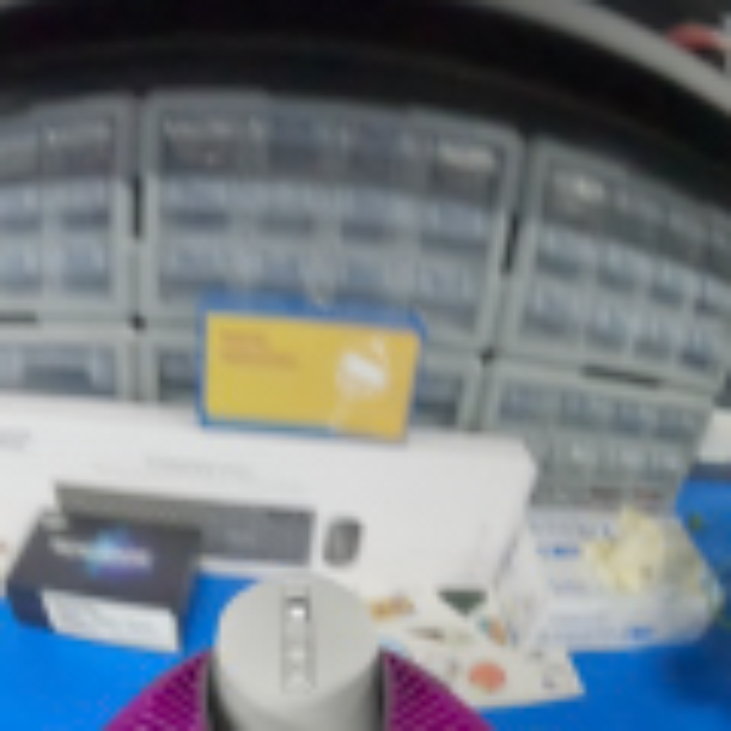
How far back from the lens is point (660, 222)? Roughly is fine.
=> 40 centimeters
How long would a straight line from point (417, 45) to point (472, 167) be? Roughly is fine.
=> 14 centimeters
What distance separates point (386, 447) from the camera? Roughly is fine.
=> 39 centimeters
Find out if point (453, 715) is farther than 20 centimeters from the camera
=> No
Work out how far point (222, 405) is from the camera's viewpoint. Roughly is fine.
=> 36 centimeters
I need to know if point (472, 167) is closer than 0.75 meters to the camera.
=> Yes
